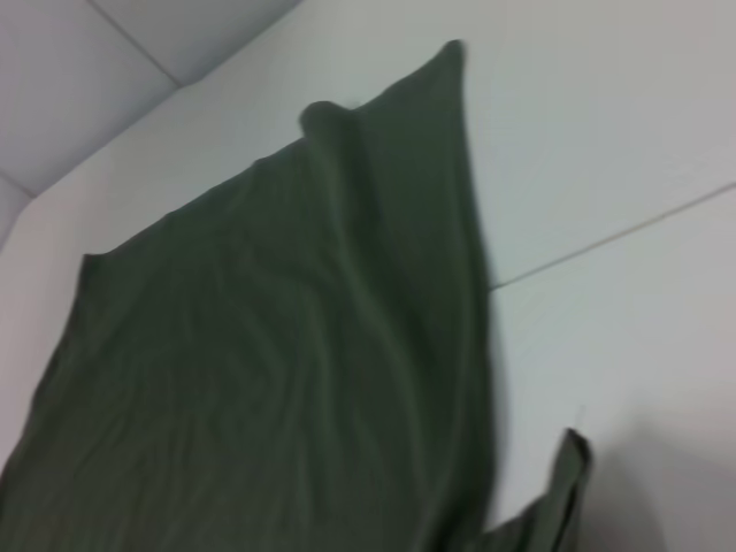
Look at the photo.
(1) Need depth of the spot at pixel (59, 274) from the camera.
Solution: 34.5 inches
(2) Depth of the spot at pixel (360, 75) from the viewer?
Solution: 26.1 inches
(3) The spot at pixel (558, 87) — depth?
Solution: 18.3 inches
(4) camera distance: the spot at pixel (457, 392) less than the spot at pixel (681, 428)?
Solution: no
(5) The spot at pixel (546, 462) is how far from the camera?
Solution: 12.4 inches
